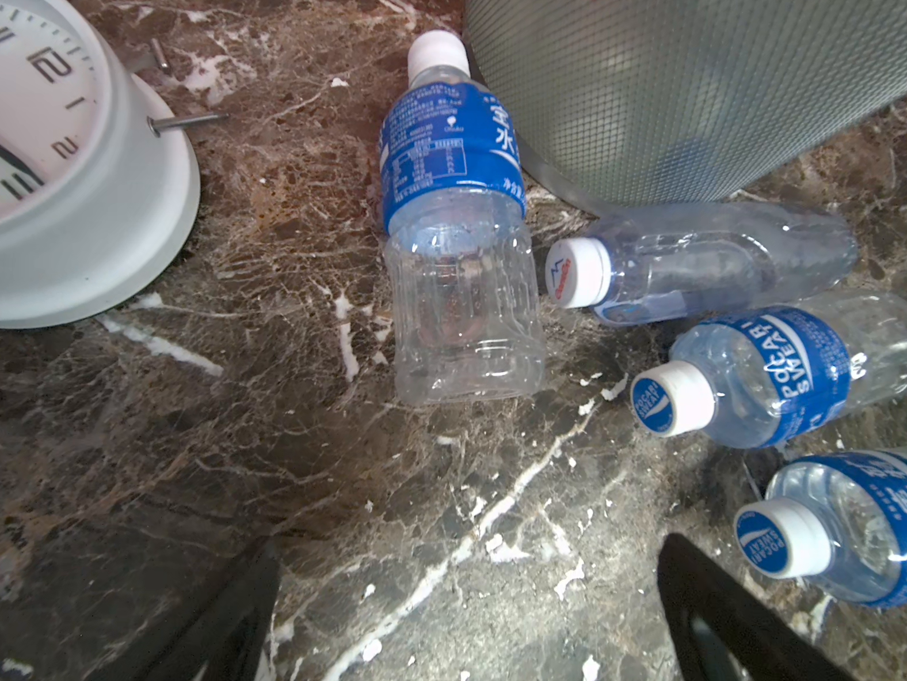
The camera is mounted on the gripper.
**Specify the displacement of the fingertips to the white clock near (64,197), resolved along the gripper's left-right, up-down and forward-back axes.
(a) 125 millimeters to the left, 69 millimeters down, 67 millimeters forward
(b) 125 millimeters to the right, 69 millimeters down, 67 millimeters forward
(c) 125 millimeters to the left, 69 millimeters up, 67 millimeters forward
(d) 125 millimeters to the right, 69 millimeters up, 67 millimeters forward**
(c)

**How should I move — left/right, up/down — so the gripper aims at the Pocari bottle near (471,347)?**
4 millimeters to the right, 18 millimeters up

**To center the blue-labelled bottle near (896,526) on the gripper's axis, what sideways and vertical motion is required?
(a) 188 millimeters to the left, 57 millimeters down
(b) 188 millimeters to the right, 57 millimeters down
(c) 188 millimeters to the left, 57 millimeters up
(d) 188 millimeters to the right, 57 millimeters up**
(b)

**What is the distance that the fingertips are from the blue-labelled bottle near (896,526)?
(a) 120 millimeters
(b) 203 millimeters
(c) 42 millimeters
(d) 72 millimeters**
(b)

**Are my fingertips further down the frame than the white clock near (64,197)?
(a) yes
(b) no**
(a)

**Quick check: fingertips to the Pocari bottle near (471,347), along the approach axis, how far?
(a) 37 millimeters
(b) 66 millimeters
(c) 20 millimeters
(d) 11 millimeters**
(b)

